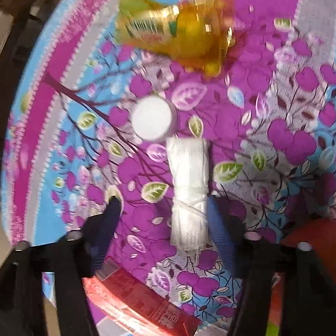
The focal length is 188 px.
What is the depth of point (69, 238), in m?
0.07
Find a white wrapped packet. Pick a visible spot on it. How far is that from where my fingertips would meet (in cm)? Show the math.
Where the fingertips would meet: at (163, 200), depth ≈ 13.1 cm
White wrapped packet: at (188, 187), depth ≈ 14.1 cm
Ahead = object depth − fingertip depth = 14.1 − 13.1 = 1.0 cm
Right of the fingertips ≈ 1.9 cm
Down from the fingertips ≈ -0.7 cm
Total distance = √(ahead² + right² + down²) = √(1.0² + 1.9² + (-0.7)²) = 2.3 cm
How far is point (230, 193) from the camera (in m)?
0.14
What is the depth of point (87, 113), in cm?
21.4
